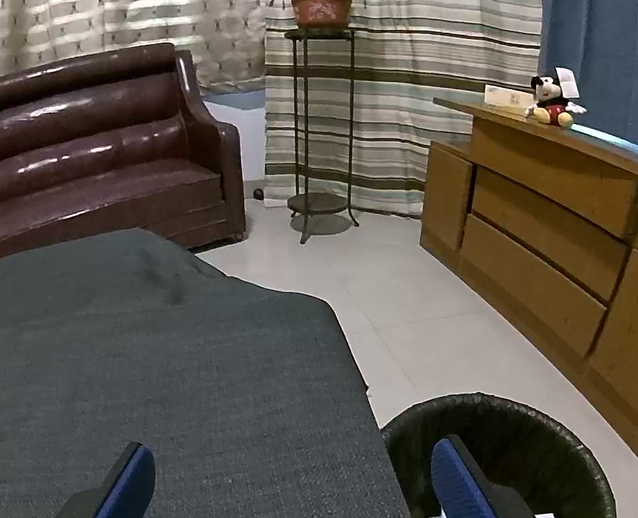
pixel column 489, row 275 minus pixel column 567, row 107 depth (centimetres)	29
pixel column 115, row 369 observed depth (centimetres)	28
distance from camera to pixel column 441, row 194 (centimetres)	162
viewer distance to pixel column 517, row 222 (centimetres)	125
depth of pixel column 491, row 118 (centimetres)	119
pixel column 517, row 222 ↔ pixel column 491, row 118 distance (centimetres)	33
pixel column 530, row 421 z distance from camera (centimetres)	39
